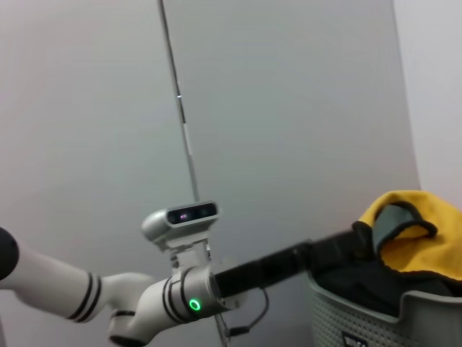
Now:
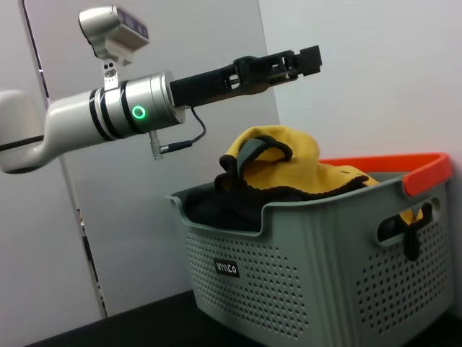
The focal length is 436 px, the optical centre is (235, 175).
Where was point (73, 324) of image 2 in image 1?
out of view
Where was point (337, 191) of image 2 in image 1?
out of view
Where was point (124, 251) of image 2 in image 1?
[249, 300]
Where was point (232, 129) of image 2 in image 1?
[364, 182]
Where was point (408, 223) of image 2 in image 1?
out of view
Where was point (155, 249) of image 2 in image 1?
[279, 301]
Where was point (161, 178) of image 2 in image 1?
[288, 230]
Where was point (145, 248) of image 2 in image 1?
[269, 299]
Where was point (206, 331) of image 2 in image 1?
out of view
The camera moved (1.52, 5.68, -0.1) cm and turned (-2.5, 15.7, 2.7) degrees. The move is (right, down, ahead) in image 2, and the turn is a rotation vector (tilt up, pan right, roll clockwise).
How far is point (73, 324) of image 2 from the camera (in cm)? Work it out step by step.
In image 1: out of view, so can't triangulate
Depth ≈ 72.5 cm
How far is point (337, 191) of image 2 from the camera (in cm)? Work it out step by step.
In image 1: out of view, so can't triangulate
Depth ≈ 50.6 cm
